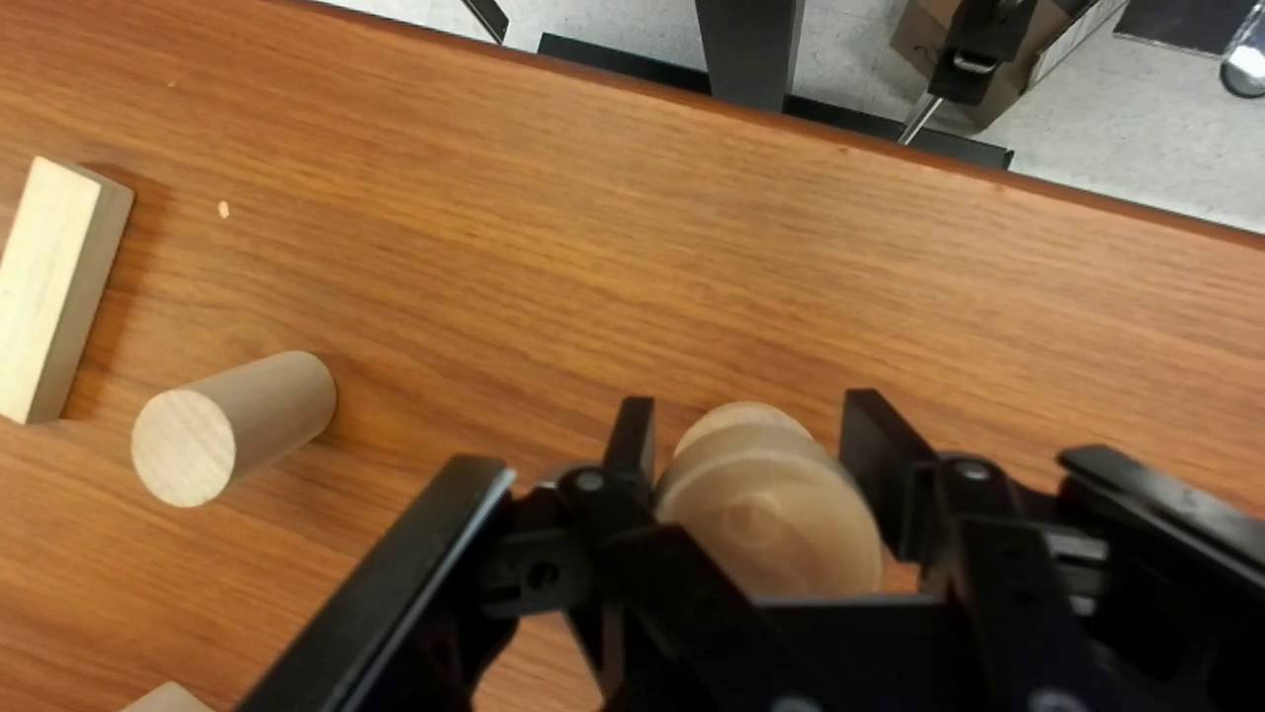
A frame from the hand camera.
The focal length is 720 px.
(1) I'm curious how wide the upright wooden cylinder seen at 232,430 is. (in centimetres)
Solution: 3.0
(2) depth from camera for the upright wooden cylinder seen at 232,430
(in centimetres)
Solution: 19.5
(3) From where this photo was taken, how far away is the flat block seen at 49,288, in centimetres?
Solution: 25.7
